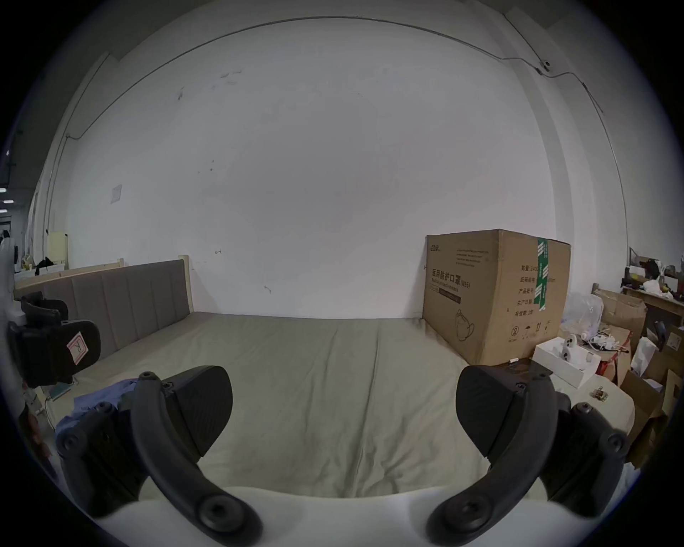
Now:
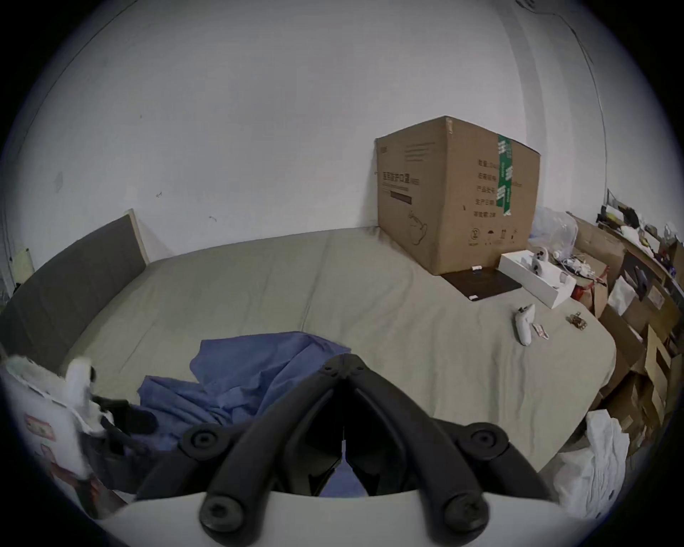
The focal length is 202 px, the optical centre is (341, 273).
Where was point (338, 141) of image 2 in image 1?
[394, 236]
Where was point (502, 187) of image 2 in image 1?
[540, 285]
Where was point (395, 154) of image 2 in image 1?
[446, 255]
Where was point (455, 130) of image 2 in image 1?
[505, 241]
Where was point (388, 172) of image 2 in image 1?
[438, 270]
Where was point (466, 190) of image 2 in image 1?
[510, 294]
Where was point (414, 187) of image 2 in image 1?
[464, 289]
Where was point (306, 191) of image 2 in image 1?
[361, 280]
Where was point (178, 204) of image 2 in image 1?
[236, 267]
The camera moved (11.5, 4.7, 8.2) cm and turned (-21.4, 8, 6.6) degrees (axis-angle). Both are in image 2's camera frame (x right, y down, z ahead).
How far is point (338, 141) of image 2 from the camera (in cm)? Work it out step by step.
Match in image 1: (394, 236)
Lens distortion: too large to triangulate
Depth by eye ≈ 88.5 cm
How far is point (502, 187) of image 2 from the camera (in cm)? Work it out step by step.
Match in image 1: (540, 285)
Lens distortion: too large to triangulate
Depth by eye ≈ 50.0 cm
